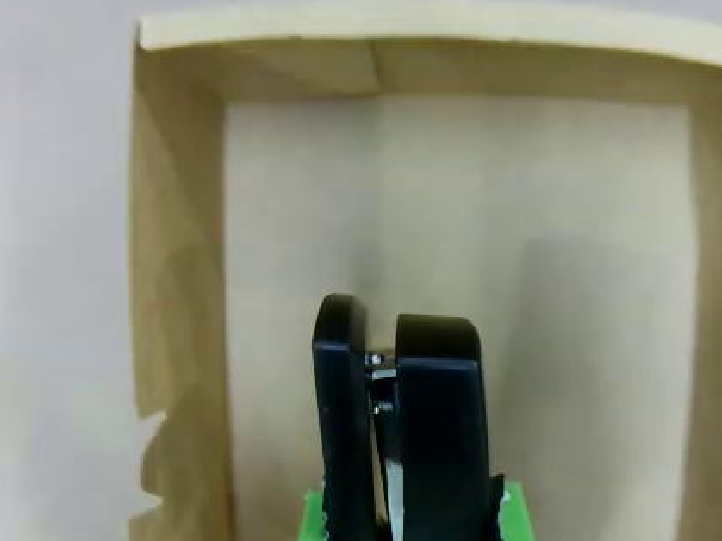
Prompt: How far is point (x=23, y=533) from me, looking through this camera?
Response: The depth is 0.242 m.

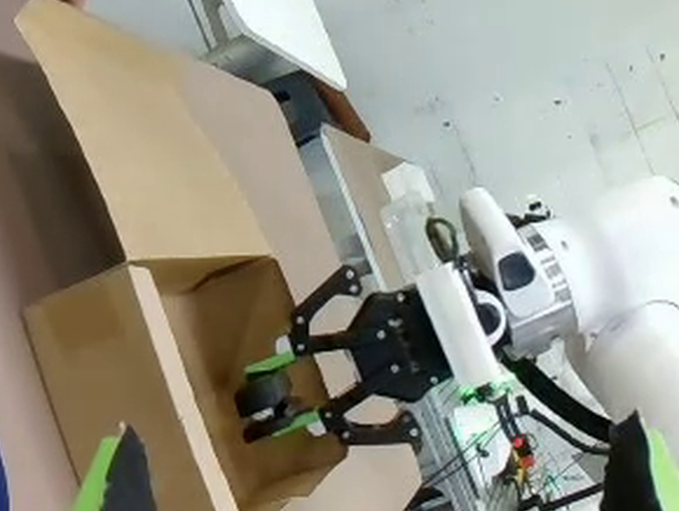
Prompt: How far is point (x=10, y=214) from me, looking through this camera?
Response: The depth is 0.539 m.

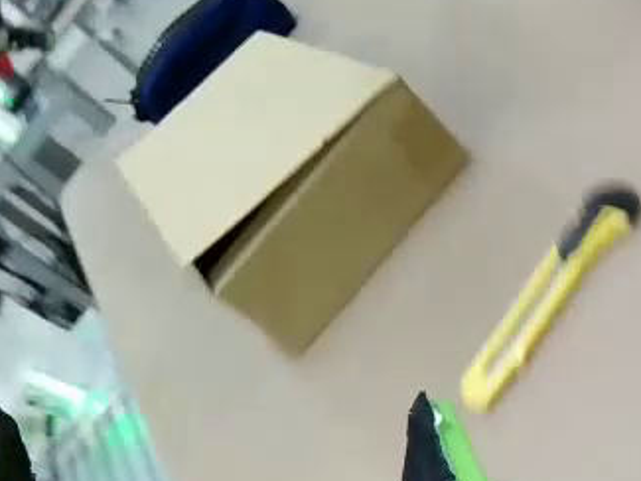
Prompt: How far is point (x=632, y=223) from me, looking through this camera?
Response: The depth is 0.370 m.

